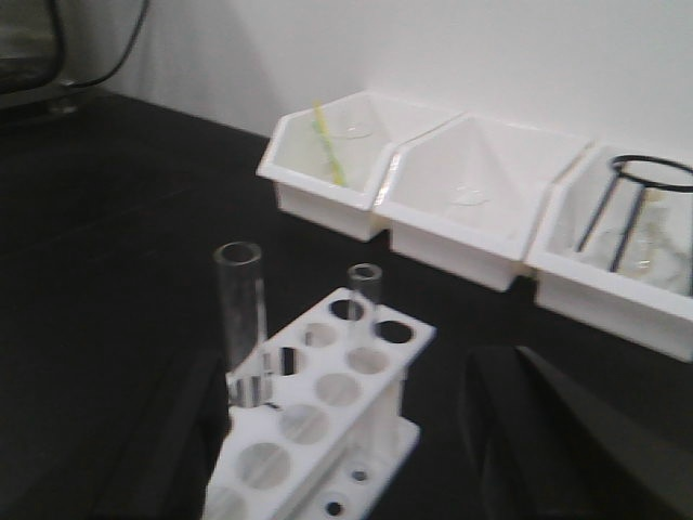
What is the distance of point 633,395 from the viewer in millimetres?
431

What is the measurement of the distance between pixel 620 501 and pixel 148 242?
0.59 meters

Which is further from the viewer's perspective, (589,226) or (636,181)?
(589,226)

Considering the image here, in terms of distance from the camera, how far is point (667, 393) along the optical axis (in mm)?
436

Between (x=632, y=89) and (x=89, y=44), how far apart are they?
957 millimetres

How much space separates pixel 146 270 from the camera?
1.795 feet

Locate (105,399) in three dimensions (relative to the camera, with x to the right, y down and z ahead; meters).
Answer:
(-0.175, 0.114, 0.393)

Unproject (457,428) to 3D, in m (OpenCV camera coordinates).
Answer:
(0.081, 0.135, 0.393)

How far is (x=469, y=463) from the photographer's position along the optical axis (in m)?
0.37

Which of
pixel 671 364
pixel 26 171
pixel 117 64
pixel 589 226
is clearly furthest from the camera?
pixel 117 64

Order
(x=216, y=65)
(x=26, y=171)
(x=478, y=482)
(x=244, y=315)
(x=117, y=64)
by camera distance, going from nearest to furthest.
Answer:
(x=244, y=315)
(x=478, y=482)
(x=26, y=171)
(x=216, y=65)
(x=117, y=64)

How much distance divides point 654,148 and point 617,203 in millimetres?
123

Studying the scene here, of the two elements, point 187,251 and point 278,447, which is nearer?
point 278,447

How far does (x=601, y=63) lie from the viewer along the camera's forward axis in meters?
0.61

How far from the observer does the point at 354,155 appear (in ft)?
2.14

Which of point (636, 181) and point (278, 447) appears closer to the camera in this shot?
point (278, 447)

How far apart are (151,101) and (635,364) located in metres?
0.96

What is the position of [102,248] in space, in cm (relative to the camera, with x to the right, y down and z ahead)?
(-26.2, 0.6, 58.0)

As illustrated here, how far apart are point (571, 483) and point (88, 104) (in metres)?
1.15

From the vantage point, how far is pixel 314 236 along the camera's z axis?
635 millimetres

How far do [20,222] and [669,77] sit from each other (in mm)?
736

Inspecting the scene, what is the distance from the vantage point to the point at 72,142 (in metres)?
0.87

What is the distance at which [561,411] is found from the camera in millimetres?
86
